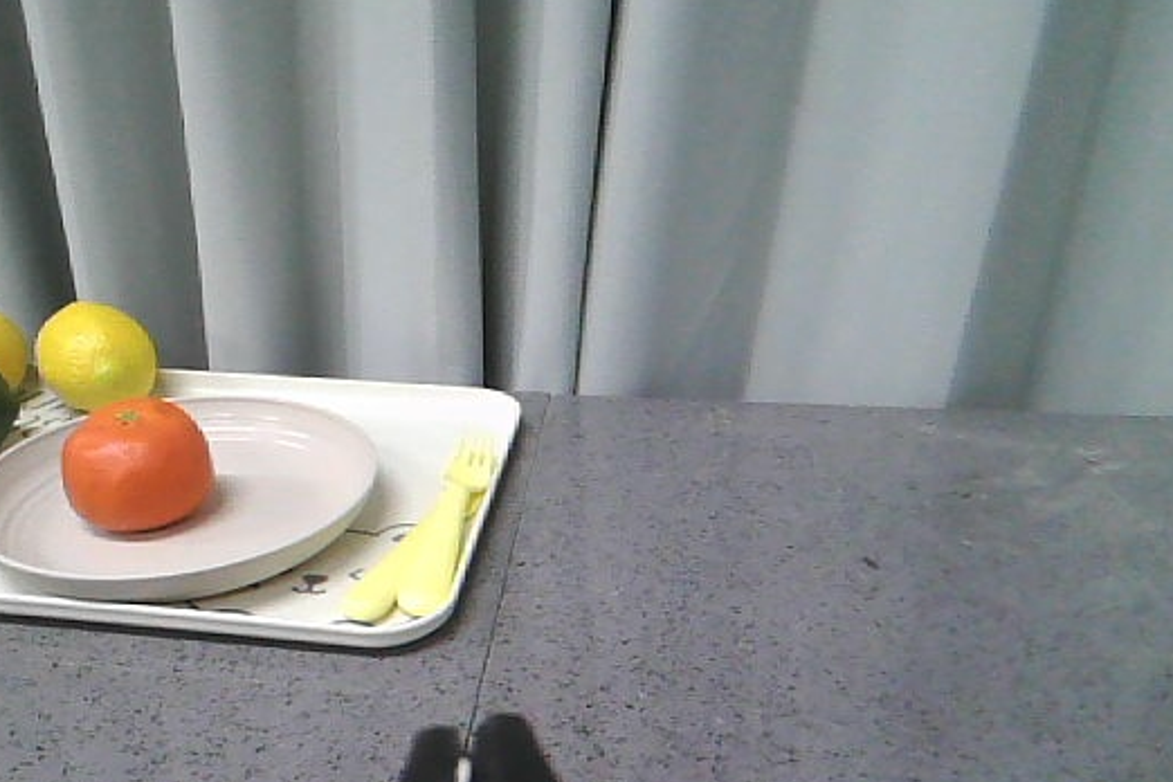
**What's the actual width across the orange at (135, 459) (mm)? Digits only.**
68

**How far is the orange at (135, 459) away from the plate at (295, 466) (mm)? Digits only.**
117

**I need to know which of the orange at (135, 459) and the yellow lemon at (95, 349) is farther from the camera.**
yellow lemon

